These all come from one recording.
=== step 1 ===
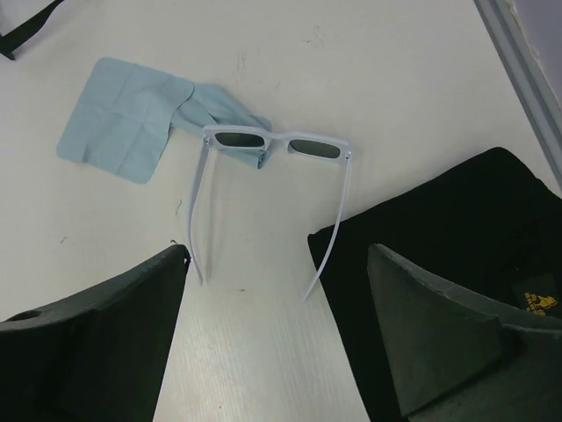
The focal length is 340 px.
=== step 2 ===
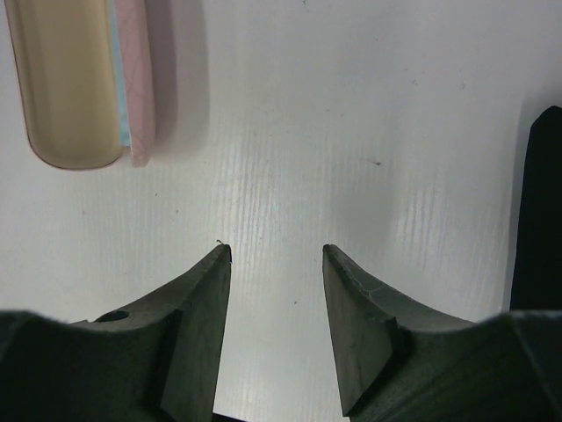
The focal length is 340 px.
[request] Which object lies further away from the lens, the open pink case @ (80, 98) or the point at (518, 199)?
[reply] The open pink case @ (80, 98)
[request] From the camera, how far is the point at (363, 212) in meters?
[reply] About 0.22 m
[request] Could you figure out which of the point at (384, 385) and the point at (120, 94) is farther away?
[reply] The point at (120, 94)
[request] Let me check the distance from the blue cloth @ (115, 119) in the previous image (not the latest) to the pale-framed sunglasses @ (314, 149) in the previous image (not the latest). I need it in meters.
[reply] About 0.24 m
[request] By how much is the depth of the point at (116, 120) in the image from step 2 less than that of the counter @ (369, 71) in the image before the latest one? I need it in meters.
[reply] 0.12 m
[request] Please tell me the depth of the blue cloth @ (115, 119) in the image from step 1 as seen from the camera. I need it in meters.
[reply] About 0.40 m
